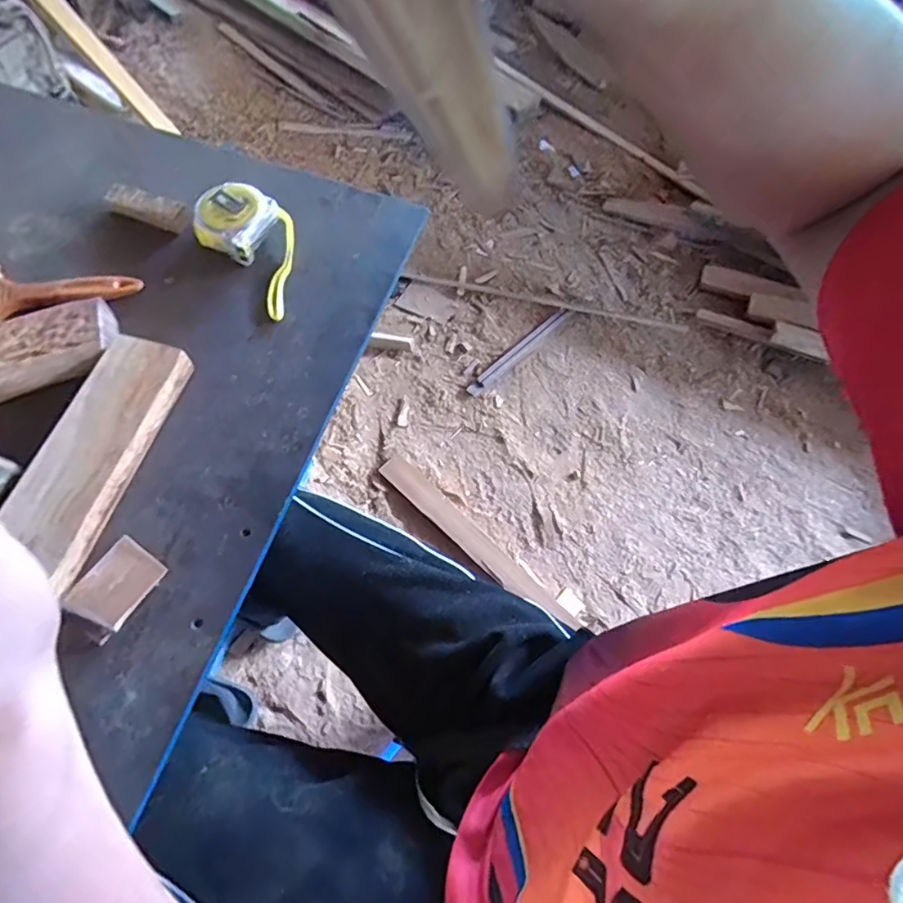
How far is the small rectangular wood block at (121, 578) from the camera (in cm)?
37.8
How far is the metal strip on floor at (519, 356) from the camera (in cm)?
141.9
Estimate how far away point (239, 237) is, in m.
0.486
